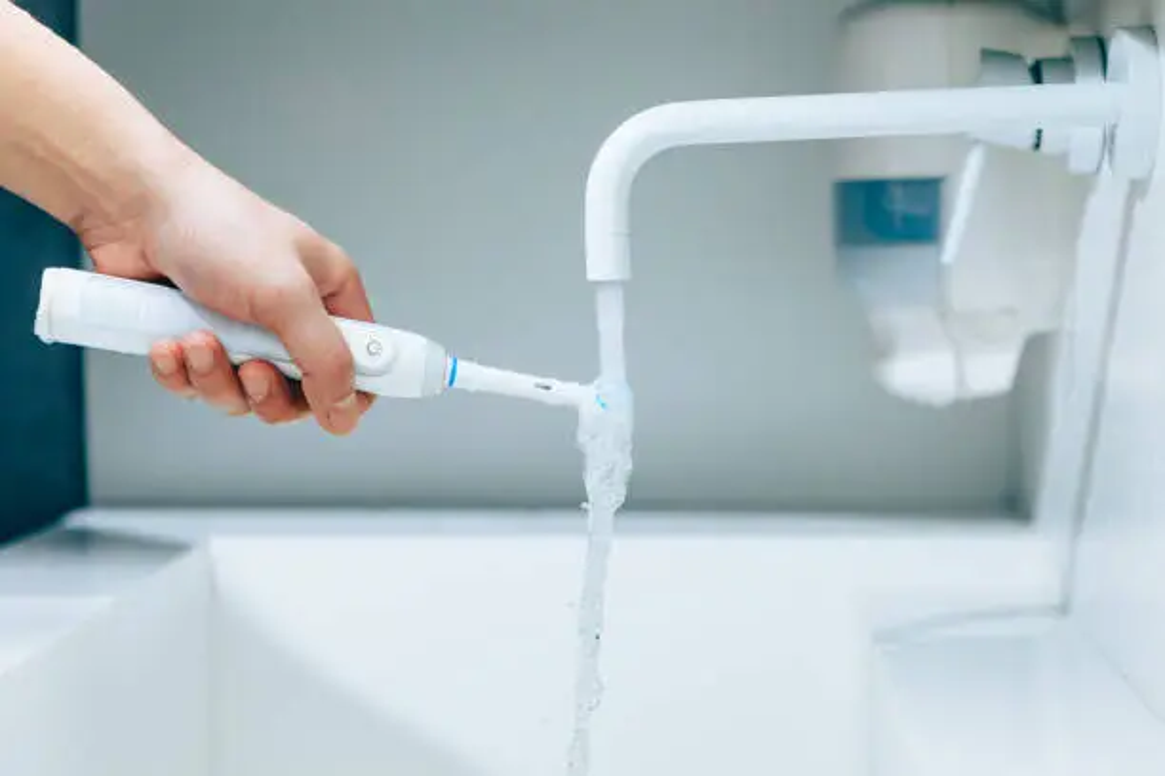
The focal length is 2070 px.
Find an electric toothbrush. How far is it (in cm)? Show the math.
Position in the image: (244, 341)
Endpoints: (42, 299), (594, 398)
Size in pixels = sqrt((594 - 42)**2 + (398 - 299)**2) = 561 px
Real size ~ 23.0 cm
Depth = focal length * real size / size in pixels = 2070 * 23.0 / 561 = 84.9 cm
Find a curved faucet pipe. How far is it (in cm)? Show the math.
Position in the image: (817, 128)
Endpoints: (589, 177), (1125, 86)
Size in pixels = sqrt((1125 - 589)**2 + (177 - 86)**2) = 544 px
Real size ~ 22.3 cm
Depth = focal length * real size / size in pixels = 2070 * 22.3 / 544 = 84.9 cm
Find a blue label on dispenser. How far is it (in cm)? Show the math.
Position in the image: (888, 212)
Endpoints: (836, 215), (941, 210)
Size in pixels = sqrt((941 - 836)**2 + (215 - 210)**2) = 105 px
Real size ~ 5.2 cm
Depth = focal length * real size / size in pixels = 2070 * 5.2 / 105 = 102.5 cm
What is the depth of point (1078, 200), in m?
0.980
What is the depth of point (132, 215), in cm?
86.5
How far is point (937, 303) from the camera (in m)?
1.014
